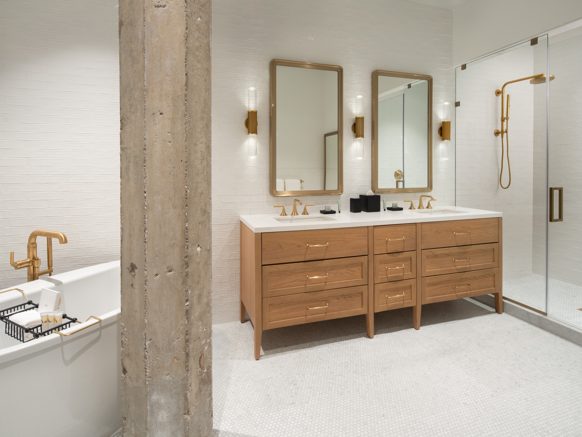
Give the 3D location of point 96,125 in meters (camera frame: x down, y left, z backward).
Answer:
(-0.68, 1.43, -2.51)

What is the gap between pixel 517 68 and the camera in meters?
2.87

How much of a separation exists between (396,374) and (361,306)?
1.81 ft

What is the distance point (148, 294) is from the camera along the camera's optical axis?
3.93 feet

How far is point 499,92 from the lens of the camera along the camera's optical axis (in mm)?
3069

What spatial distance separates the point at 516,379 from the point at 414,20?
3.05m

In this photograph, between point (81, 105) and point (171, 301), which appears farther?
point (81, 105)

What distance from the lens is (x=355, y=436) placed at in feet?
5.30

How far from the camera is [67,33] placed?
7.93 feet

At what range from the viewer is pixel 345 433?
1633mm

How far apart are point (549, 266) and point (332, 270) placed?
1.73 metres

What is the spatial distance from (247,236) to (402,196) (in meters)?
1.63

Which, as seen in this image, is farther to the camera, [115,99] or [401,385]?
[115,99]

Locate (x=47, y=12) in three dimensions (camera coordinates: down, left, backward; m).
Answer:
(-1.42, 1.68, -2.37)

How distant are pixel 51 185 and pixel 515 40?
12.4 feet

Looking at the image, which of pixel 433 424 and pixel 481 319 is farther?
pixel 481 319

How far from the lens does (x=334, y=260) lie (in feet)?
8.03

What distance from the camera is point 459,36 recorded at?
132 inches

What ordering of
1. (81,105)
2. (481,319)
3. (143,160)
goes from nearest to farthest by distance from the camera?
1. (143,160)
2. (81,105)
3. (481,319)

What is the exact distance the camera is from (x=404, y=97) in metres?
3.25

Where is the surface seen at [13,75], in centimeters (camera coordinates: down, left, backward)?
(-97, 189, -233)

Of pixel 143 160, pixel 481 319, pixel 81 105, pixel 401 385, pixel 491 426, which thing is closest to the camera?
pixel 143 160

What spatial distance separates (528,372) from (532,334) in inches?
25.0
